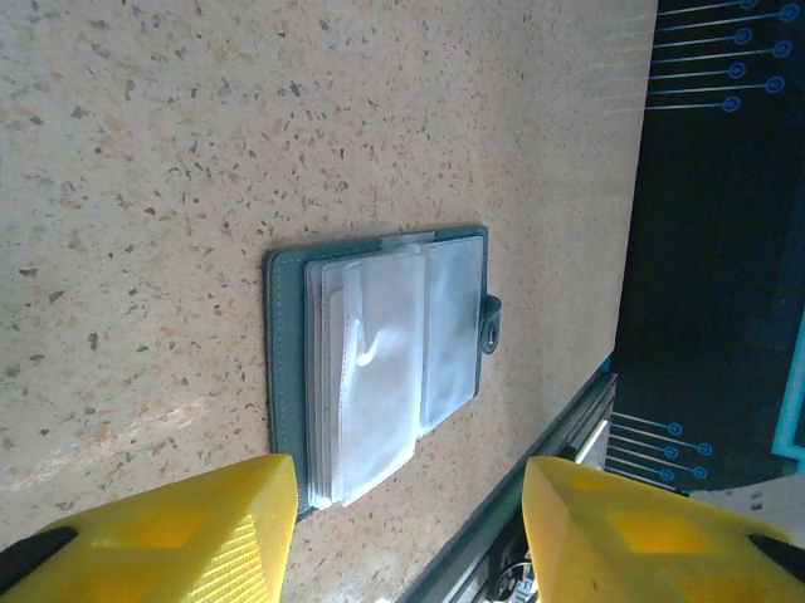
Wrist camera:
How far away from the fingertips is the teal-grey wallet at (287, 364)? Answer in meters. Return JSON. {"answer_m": 0.09}
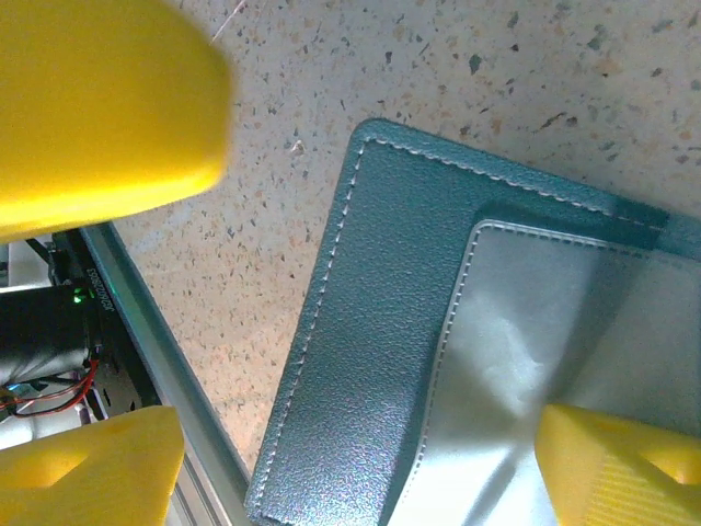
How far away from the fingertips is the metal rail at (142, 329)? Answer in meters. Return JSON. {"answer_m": 0.23}
